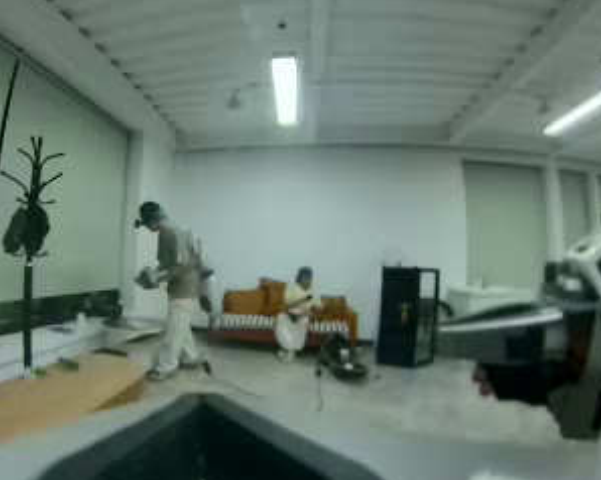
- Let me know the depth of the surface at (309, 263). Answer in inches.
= 159.0
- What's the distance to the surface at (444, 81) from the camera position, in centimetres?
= 301.3
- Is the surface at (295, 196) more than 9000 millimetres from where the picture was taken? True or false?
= false
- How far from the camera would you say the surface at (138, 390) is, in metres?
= 1.258
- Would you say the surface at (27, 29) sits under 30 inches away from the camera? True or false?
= false
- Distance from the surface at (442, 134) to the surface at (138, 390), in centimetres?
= 445.1
